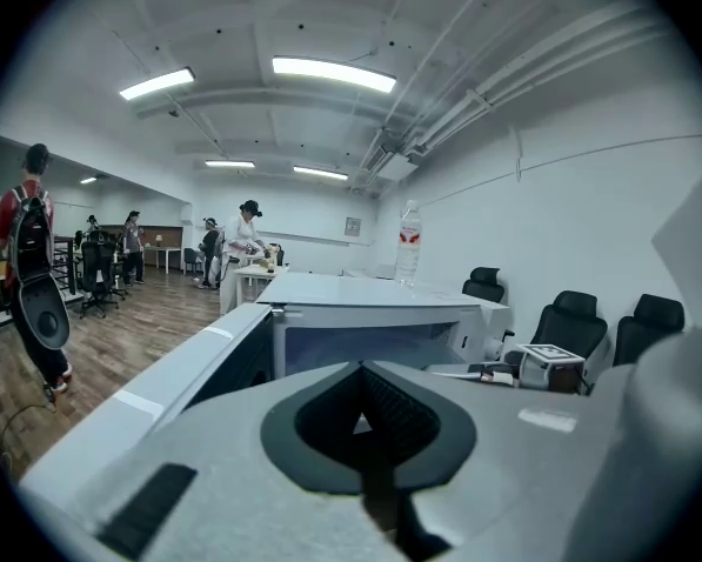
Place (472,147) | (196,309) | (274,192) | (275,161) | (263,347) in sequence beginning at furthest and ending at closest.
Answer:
1. (274,192)
2. (275,161)
3. (196,309)
4. (472,147)
5. (263,347)

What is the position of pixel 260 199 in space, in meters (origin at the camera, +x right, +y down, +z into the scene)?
(-2.672, -2.394, 4.634)

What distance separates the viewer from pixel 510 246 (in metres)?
1.383

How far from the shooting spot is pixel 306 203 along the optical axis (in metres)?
4.945

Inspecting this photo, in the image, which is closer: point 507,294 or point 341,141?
point 507,294

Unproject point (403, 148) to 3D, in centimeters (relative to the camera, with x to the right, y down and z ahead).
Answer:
(89.6, -226.0, 253.5)

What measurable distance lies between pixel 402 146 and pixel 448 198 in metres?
1.286

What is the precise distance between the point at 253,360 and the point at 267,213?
560.2 centimetres

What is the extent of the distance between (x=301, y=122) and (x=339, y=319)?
4032 millimetres

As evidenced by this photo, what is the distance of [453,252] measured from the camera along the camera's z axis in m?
2.200

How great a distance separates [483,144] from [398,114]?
147.6cm

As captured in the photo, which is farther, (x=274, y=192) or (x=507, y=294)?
(x=274, y=192)

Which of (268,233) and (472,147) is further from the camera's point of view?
(268,233)

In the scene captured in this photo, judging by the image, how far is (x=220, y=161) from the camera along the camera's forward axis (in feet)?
10.233

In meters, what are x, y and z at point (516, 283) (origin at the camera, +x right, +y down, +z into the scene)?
(1.558, 0.037, 1.307)

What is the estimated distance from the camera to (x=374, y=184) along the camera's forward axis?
472.6 centimetres

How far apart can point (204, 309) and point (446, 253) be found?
404.9cm

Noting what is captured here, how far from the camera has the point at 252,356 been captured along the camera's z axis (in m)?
0.118

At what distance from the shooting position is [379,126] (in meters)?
2.423

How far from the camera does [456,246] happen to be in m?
2.142

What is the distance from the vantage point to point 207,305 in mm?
2820

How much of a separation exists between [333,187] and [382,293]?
553.7cm

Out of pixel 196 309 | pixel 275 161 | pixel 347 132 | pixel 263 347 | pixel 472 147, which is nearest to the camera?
pixel 263 347
